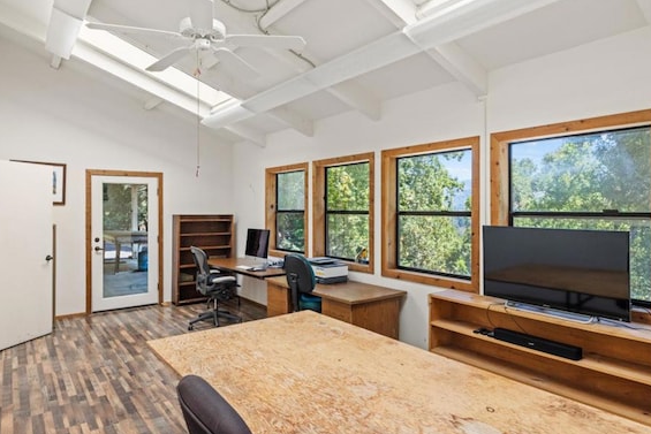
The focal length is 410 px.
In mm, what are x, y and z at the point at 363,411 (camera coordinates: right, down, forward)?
(128, 665, 1407)

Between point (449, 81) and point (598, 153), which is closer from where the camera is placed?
point (598, 153)

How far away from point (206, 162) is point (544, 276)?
525 centimetres

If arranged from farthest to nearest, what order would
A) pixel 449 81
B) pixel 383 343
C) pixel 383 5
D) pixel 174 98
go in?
pixel 174 98 > pixel 449 81 > pixel 383 5 > pixel 383 343

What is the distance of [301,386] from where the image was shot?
5.22 feet

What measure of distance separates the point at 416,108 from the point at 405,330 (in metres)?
2.16

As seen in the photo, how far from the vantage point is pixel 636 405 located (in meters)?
2.49

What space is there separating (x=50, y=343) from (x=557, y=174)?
5.21 metres

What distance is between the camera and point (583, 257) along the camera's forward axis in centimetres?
262

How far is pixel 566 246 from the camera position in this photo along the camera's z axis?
2.70 meters

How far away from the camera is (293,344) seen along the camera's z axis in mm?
2070

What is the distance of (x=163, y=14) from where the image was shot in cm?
347

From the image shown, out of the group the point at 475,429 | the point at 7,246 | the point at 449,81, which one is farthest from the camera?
the point at 7,246

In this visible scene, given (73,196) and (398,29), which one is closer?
(398,29)

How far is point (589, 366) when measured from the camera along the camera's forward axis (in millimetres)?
2516

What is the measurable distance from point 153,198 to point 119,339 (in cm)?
227

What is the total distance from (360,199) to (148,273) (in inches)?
138

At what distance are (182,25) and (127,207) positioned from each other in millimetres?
4145

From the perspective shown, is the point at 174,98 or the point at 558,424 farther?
the point at 174,98

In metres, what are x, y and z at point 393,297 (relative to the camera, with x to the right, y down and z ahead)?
(0.65, 0.77, 3.93)

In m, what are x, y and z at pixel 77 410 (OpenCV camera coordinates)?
(-1.81, 1.41, 2.94)

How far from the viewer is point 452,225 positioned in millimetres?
3794

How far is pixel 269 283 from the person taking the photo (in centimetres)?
482
